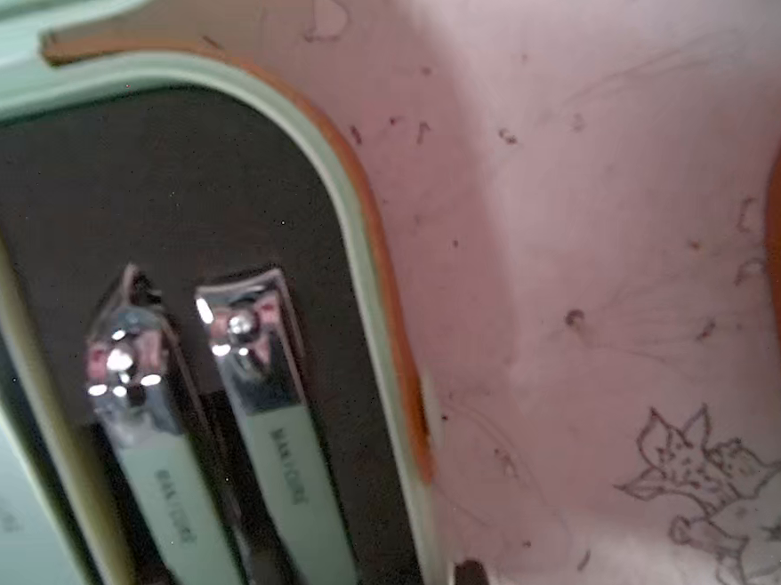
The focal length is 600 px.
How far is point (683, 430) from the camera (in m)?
0.10
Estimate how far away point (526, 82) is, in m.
0.09
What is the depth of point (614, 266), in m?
0.09
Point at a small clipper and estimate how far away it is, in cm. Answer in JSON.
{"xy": [242, 308], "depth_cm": 8.1}
